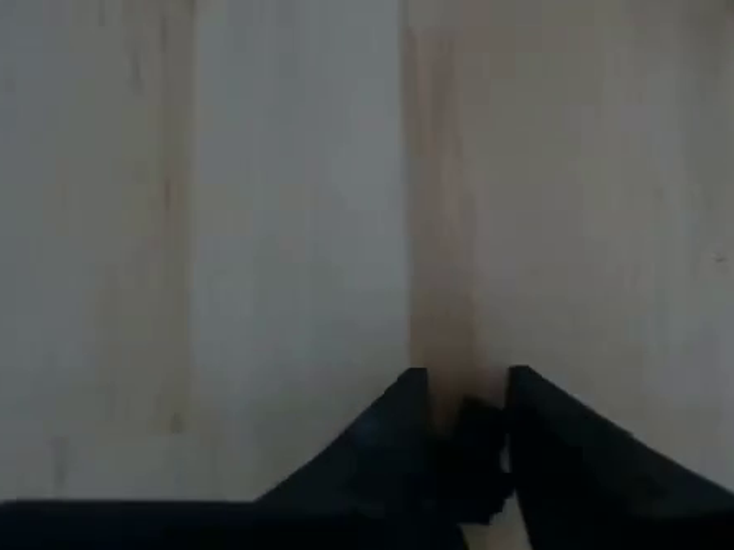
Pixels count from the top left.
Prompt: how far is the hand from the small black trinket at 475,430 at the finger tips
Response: 13 mm.

